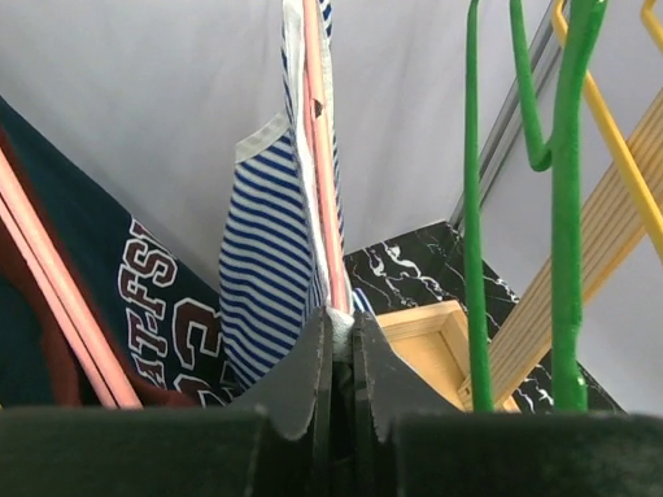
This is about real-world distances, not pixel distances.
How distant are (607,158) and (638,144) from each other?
273 millimetres

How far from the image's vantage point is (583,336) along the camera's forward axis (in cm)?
66.1

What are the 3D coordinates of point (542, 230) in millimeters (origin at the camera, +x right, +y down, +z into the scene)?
(290, -25, 679)

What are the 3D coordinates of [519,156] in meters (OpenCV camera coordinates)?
(0.256, -0.125, 0.678)

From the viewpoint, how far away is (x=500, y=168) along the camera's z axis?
707mm

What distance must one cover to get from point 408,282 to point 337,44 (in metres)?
0.350

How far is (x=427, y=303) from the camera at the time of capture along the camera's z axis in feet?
2.225

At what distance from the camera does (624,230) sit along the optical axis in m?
0.345

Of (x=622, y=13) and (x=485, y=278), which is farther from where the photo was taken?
(x=485, y=278)

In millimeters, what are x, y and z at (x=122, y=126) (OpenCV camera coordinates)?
(-161, -94, 399)

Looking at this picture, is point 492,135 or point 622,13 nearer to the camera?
point 622,13

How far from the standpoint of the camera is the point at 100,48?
1.147ft

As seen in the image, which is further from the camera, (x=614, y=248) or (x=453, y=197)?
(x=453, y=197)

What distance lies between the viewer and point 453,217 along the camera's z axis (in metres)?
0.792

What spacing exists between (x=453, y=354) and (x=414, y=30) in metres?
0.371

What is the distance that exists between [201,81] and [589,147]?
1.466 ft

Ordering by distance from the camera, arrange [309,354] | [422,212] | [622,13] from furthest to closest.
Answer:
[422,212] > [622,13] > [309,354]

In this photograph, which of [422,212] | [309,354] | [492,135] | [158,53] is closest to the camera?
[309,354]

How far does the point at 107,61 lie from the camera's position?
358 millimetres

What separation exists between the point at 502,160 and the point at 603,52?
0.192m

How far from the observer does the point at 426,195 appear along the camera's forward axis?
716 millimetres

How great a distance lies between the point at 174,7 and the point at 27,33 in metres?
0.093

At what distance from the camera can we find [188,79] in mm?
400
